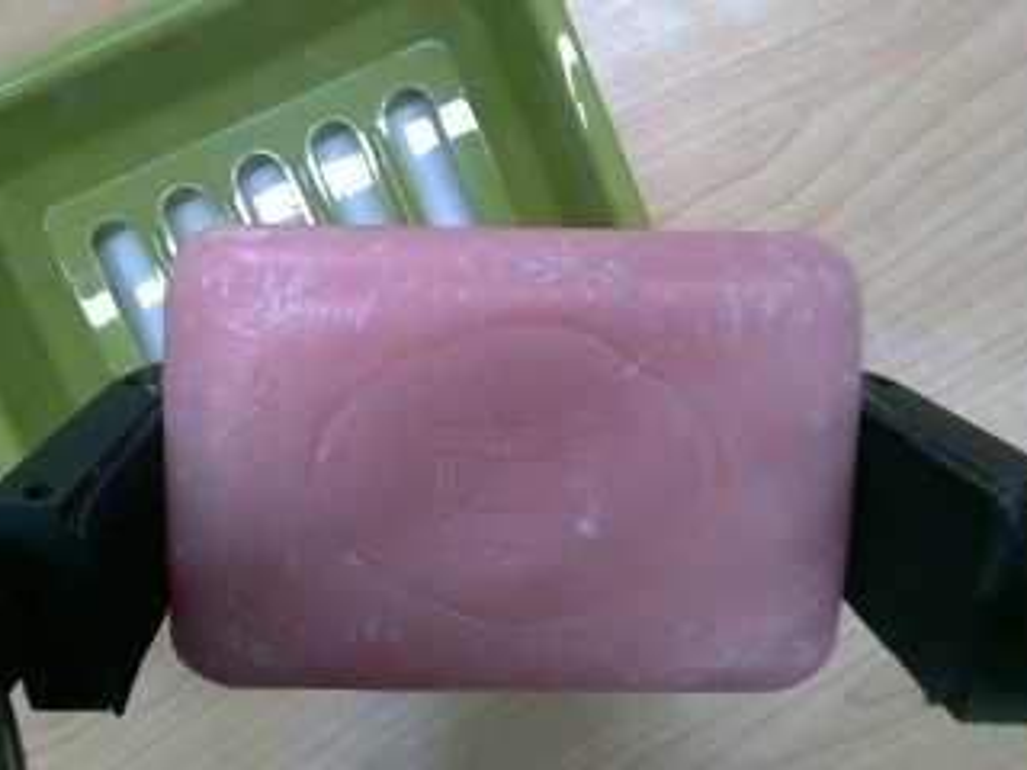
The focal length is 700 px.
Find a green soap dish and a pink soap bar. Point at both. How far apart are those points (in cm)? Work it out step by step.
Green soap dish: at (168, 129), depth ≈ 14.2 cm
Pink soap bar: at (511, 425), depth ≈ 7.0 cm
Offset across the image ≈ 8.3 cm
Depth offset = 14.2 − 7.0 = 7.2 cm
Straight-line distance = √(offset across the image² + depth offset²) = √(8.3² + 7.2²) = 11.0 cm
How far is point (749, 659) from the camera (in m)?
0.074
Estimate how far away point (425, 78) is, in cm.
14.4
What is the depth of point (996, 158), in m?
0.160
